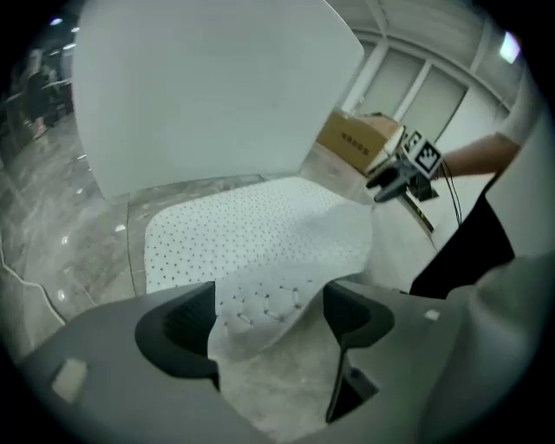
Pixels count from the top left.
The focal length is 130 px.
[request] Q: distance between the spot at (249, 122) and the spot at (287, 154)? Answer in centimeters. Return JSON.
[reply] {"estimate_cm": 20.1}
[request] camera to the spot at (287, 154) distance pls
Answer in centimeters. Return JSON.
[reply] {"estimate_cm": 44.9}
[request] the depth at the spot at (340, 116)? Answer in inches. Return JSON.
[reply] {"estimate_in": 42.5}
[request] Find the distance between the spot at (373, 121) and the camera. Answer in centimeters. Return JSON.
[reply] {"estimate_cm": 88.5}
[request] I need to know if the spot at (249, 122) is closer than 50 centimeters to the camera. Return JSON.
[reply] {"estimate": true}
